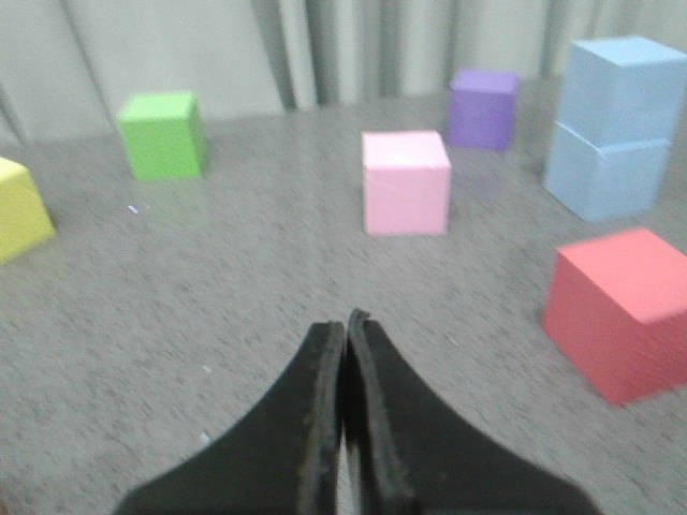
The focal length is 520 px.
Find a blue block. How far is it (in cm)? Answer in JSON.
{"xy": [612, 181], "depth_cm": 40.7}
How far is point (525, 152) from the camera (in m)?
0.53
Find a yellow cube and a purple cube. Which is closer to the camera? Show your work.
Yellow cube: at (25, 220), depth ~ 41.0 cm
Purple cube: at (483, 93), depth ~ 50.9 cm
Compare the depths: 41.0 < 50.9
Closer to the camera: yellow cube
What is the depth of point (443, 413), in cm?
7.9
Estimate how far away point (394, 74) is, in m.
0.69
